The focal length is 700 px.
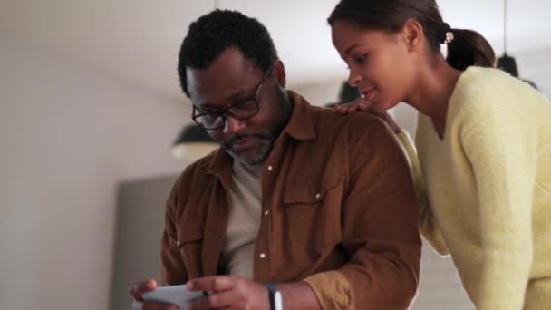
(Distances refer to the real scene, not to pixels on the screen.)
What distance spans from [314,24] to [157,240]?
5.43ft

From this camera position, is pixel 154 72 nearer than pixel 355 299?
No

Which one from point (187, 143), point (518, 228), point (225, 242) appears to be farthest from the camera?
point (187, 143)

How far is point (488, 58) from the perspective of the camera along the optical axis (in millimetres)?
1361

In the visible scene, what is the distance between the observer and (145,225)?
183 inches

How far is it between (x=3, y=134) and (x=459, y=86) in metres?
3.59

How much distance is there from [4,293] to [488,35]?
3275mm

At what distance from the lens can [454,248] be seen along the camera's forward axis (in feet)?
4.01

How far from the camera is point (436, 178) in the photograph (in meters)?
1.27

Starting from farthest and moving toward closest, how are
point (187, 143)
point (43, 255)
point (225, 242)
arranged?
point (43, 255) → point (187, 143) → point (225, 242)

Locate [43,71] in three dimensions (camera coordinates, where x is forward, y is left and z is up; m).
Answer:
(4.50, 1.49, 0.54)

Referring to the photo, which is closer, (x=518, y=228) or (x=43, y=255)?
(x=518, y=228)

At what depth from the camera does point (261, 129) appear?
1.52m

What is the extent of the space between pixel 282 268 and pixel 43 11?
3.03 metres

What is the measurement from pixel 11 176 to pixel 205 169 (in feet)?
9.63

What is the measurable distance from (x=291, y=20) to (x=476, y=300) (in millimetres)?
3042

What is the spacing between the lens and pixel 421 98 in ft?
4.31

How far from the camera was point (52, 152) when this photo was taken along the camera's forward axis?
445cm

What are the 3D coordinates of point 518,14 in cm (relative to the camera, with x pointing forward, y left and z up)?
(394, -137, 79)

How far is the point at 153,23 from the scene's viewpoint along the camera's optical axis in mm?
4055

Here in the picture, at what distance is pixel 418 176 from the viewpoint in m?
1.46

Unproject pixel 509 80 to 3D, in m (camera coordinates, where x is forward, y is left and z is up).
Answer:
(1.17, -0.39, 0.12)

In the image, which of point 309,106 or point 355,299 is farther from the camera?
point 309,106
